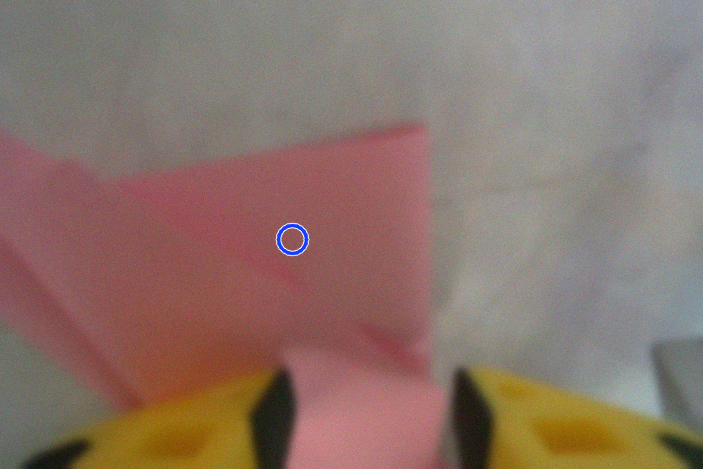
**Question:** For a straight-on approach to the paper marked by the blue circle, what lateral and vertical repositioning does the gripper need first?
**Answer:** left by 1.4 centimeters / up by 3.2 centimeters

